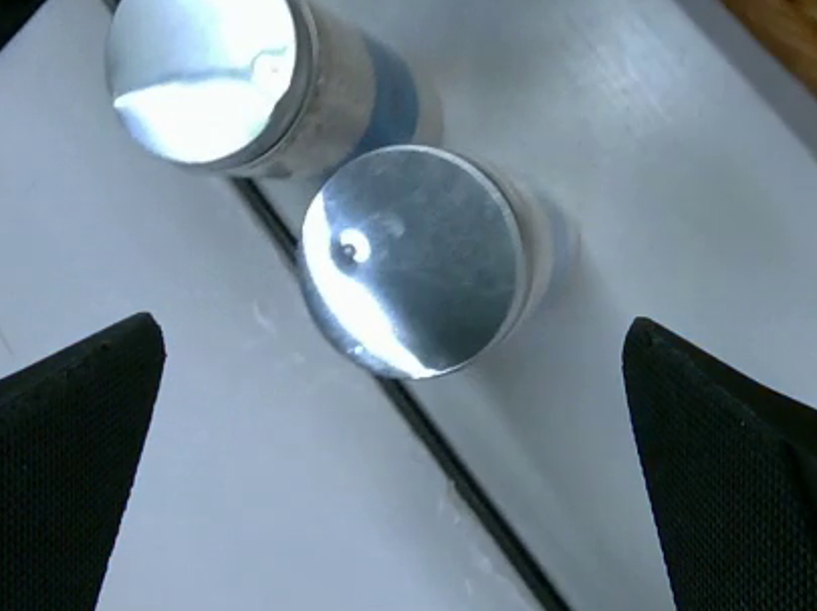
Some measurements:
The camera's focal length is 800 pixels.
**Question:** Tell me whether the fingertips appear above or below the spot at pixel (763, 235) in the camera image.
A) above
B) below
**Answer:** B) below

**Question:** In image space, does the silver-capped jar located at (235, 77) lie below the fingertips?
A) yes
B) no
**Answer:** B) no

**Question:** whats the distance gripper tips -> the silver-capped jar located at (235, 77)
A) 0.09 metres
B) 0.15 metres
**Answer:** A) 0.09 metres

